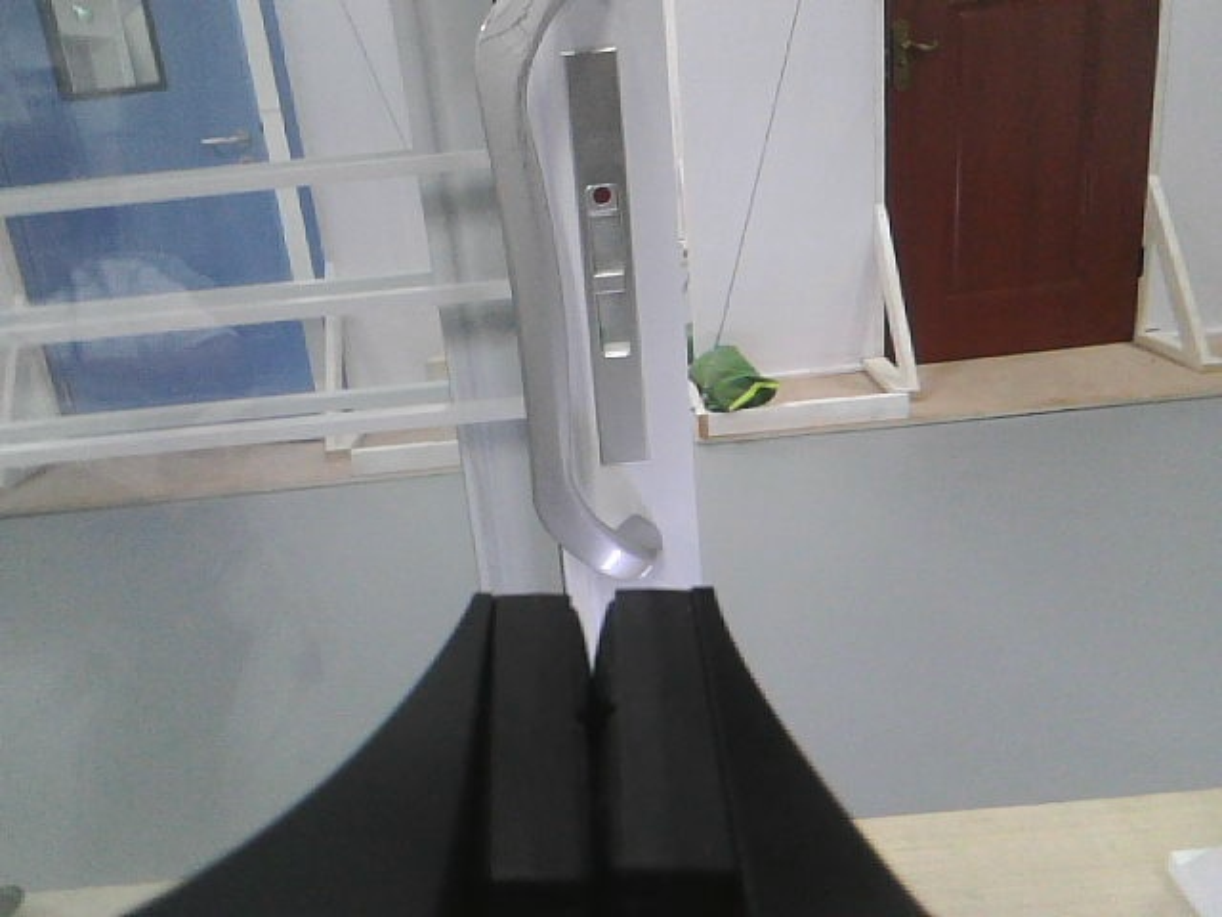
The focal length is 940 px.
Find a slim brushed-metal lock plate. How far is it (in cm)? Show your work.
Pixel: (596, 119)
Edge pixels: (590, 51), (623, 463)
Size in pixels = √((623 - 590)² + (463 - 51)²) = 413 px
Real size ≈ 22.1 cm
Depth = focal length · real size / size in pixels = 940 · 22.1 / 413 = 50.3 cm
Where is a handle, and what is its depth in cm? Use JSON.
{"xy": [621, 553], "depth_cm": 52.7}
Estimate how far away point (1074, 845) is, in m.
1.233
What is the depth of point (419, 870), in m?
0.068
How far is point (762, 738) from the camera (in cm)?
8.7
